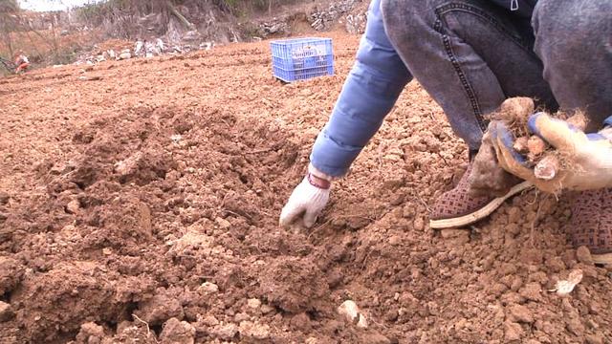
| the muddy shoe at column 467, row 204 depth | 1.576 meters |
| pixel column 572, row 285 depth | 1.405 meters |
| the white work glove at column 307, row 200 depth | 1.750 meters |
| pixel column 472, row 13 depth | 1.504 meters |
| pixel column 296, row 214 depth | 1.769 meters |
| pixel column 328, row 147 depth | 1.707 meters |
